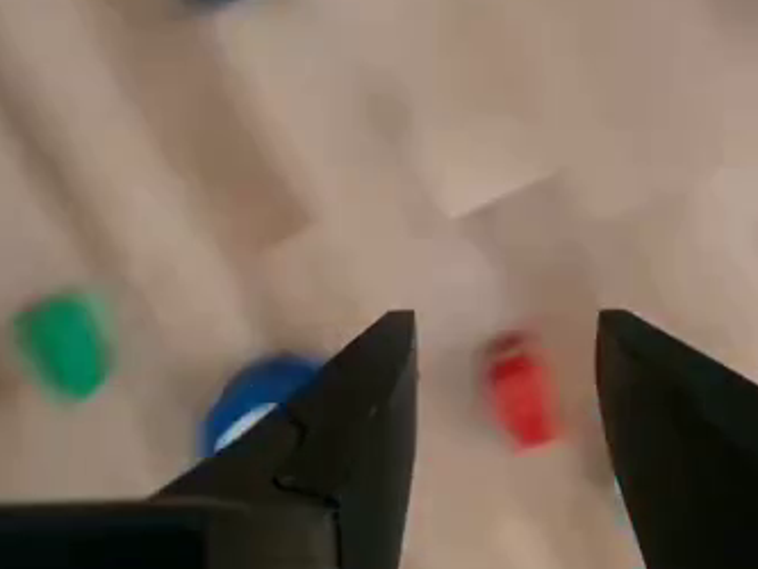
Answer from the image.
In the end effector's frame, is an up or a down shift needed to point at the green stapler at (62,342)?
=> Down.
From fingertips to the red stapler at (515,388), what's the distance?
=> Roughly 149 mm.
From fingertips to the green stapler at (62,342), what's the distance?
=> Roughly 219 mm.
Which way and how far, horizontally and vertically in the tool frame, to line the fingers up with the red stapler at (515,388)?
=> Right: 13 mm; down: 89 mm.
